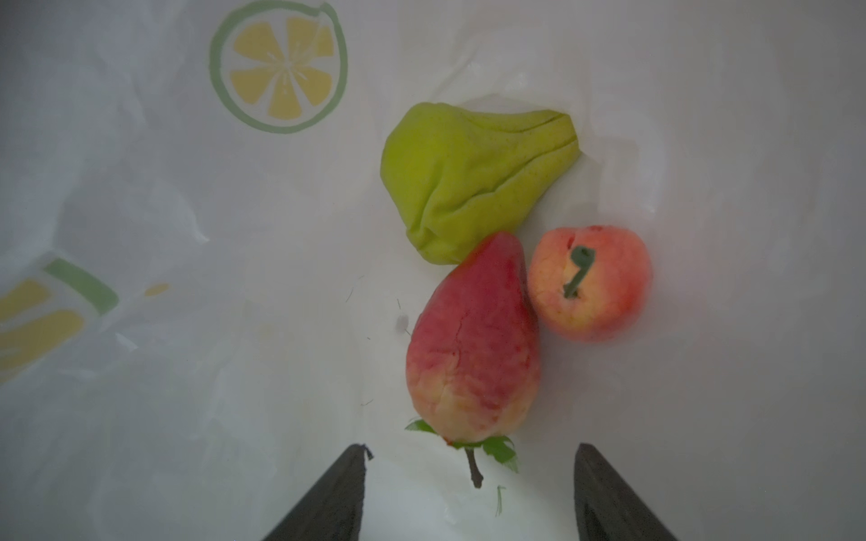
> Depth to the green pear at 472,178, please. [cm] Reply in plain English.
In this image, the depth of the green pear at 472,178 is roughly 11.5cm.
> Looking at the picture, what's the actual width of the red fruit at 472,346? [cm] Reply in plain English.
A grasp on the red fruit at 472,346 requires a jaw opening of about 4.9cm.
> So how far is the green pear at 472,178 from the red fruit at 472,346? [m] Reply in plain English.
Straight-line distance, the green pear at 472,178 to the red fruit at 472,346: 0.058m.
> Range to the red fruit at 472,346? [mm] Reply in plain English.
Seen from the camera, the red fruit at 472,346 lies at a depth of 99mm.
